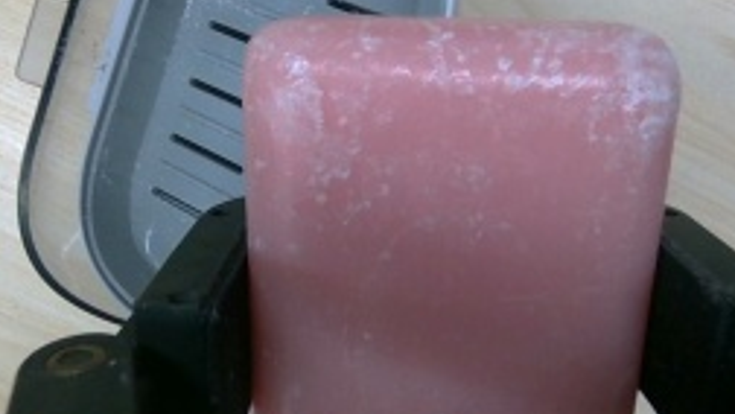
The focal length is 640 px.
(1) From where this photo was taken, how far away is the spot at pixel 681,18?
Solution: Depth: 18.1 cm.
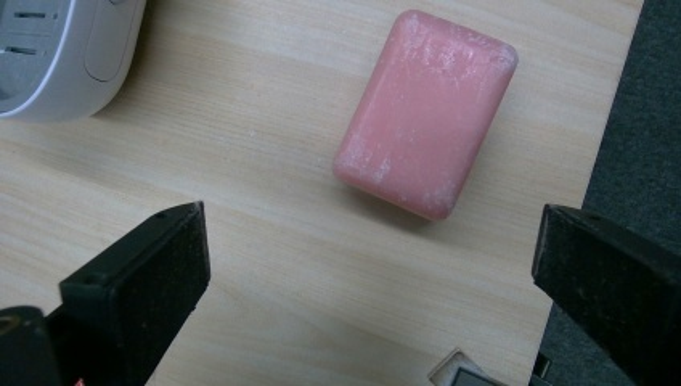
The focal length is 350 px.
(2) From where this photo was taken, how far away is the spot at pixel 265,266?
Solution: Depth: 17.5 cm.
